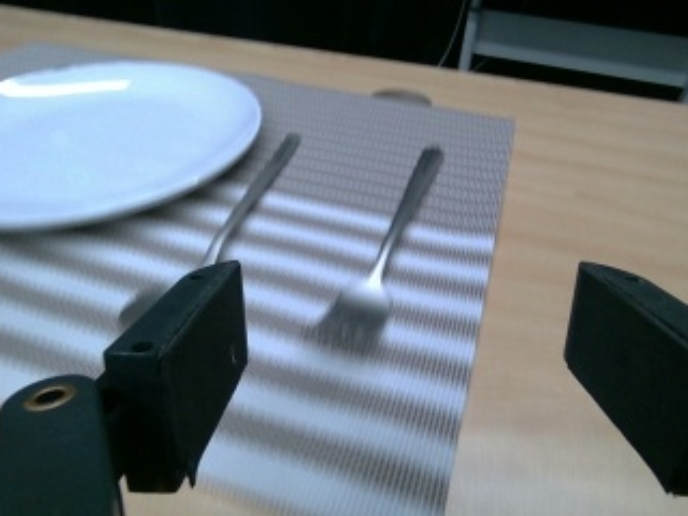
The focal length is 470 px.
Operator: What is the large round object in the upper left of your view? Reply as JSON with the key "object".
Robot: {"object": "plate"}
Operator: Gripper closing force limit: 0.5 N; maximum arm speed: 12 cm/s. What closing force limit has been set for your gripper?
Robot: 0.5 N
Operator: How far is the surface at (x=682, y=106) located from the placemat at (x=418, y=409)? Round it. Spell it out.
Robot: fourteen inches
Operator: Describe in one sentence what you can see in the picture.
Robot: Between two dark gripper fingers, a white plate, a fork and a spoon rest on a grey striped placemat on a light wooden table.
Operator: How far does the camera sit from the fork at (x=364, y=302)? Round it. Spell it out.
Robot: eight inches
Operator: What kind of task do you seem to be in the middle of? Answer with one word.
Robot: Tableware
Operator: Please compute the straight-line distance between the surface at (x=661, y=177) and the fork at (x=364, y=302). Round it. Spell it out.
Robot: nine inches
